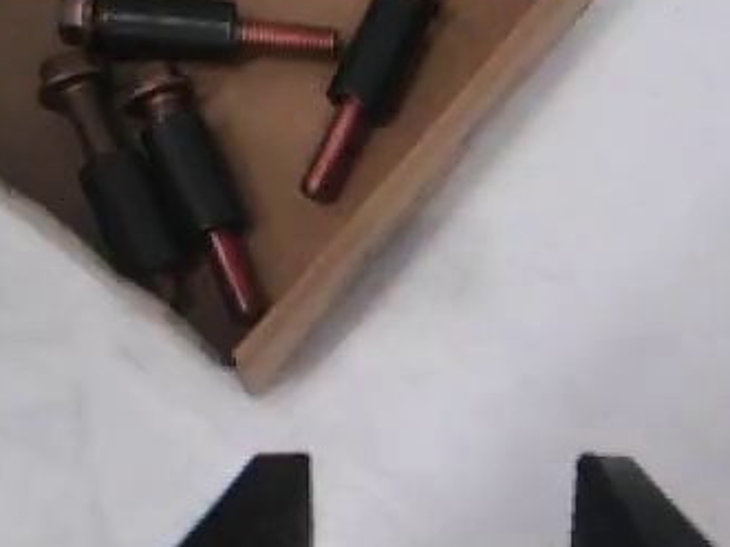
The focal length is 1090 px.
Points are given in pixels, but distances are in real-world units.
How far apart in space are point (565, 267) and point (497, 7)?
79 millimetres

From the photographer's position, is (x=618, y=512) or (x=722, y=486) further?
(x=722, y=486)

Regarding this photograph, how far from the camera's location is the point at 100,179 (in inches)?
11.22

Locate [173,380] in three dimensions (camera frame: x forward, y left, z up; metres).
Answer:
(0.287, 0.049, -0.028)

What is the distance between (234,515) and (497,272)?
20.3 centimetres

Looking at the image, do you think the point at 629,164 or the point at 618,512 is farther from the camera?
the point at 629,164

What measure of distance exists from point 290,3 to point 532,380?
0.126 m

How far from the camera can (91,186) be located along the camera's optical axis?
0.286 m

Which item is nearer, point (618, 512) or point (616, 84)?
point (618, 512)

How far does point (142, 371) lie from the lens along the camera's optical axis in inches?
11.30

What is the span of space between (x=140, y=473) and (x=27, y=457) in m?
0.028

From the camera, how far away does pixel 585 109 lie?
308 millimetres

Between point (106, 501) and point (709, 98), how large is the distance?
0.199 m

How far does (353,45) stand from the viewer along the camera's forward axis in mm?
294

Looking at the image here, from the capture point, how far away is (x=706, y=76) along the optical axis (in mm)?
312

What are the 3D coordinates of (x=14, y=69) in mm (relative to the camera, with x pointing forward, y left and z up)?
(301, 94, 55)

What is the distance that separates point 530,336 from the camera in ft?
0.961

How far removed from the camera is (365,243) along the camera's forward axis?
25.5cm

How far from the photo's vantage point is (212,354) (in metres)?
0.243

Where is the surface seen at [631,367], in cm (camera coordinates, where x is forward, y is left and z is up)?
(29.2, -7.2, -2.5)

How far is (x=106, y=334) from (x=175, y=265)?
0.084 feet
